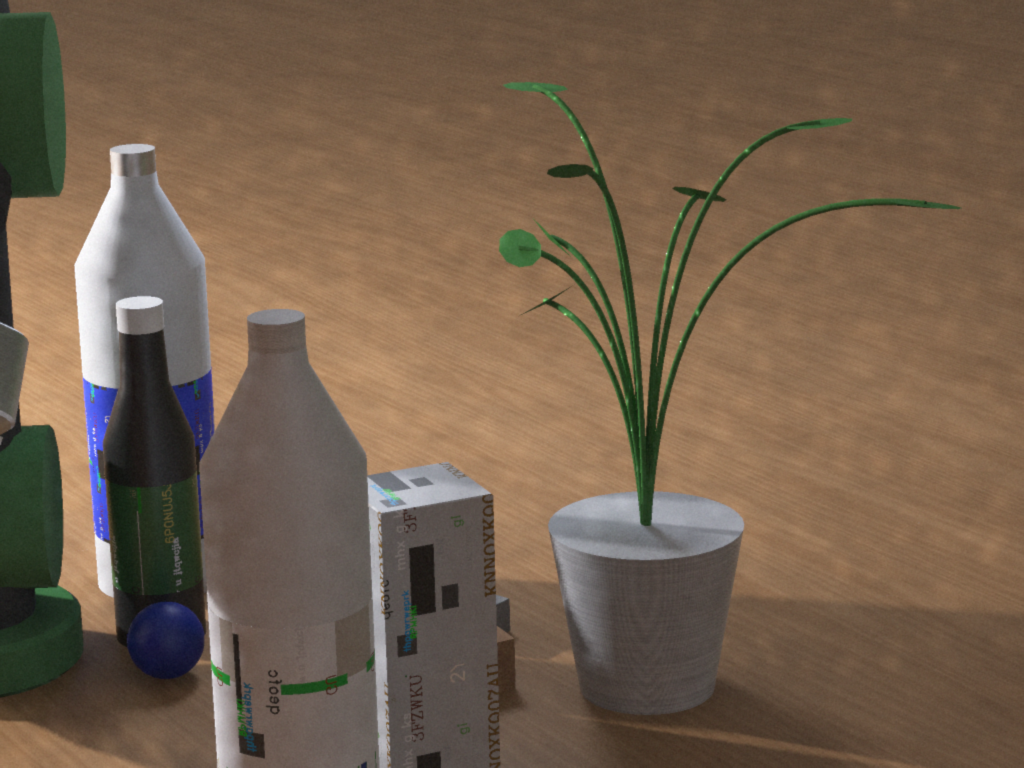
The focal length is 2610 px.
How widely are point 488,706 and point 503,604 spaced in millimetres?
251

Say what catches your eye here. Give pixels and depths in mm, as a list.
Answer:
- bottle [150, 477]: 1690 mm

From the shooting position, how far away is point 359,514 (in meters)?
1.365

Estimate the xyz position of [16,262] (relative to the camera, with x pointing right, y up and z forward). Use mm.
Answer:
(-516, 127, 2720)

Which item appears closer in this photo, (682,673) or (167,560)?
(682,673)

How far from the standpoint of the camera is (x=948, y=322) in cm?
242.8

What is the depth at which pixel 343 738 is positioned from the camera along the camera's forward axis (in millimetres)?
1385

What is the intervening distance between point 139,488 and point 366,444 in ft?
1.482

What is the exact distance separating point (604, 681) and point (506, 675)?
0.071 m

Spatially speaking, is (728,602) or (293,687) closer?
(293,687)

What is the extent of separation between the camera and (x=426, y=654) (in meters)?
1.460

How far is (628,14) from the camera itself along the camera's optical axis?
4.141 metres

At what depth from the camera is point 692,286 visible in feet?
8.431

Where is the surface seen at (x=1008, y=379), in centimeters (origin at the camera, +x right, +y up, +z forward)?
(42.9, 0.4, 225.6)

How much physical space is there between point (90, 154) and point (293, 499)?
6.436ft

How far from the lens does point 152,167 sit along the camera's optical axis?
5.758 ft

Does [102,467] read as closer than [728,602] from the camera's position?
No

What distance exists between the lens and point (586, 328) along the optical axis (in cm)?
163.6
